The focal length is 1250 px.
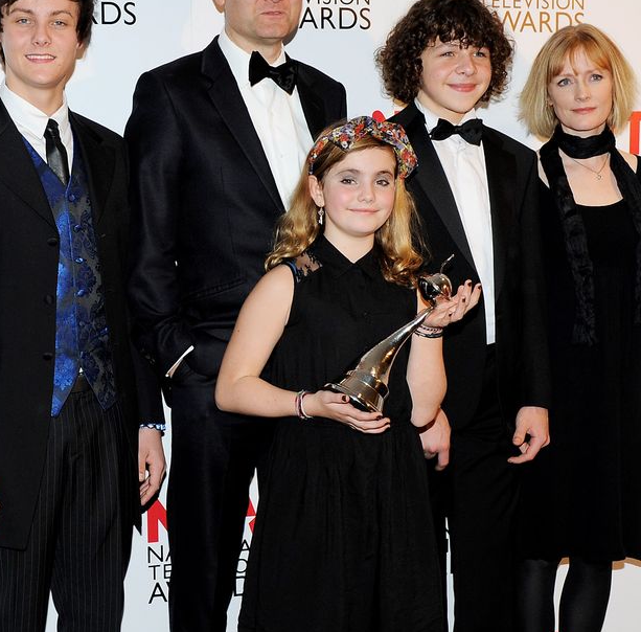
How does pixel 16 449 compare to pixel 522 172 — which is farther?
pixel 522 172

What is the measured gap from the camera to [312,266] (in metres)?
2.63

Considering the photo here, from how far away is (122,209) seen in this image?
115 inches

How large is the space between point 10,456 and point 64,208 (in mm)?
561

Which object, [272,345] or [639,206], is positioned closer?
[272,345]

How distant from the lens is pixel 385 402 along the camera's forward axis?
2.65 meters

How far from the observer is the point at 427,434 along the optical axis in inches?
117

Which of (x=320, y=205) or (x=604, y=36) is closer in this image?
(x=320, y=205)

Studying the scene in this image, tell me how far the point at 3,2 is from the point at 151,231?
0.60 meters

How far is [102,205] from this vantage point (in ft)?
9.32

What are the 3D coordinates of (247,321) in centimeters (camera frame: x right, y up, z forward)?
(-15, -1, 260)

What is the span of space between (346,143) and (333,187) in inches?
3.7

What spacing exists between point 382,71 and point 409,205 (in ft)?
2.15

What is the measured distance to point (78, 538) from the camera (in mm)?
2825

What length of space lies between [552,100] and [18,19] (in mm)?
1464

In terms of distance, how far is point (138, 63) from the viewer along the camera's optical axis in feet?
10.9

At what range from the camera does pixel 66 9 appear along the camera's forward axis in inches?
109

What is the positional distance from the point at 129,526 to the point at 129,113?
1.12 meters

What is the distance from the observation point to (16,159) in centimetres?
272

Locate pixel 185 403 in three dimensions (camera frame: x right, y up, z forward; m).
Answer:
(-0.32, -0.21, 2.97)

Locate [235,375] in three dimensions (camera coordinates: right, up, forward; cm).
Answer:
(-18, -12, 259)
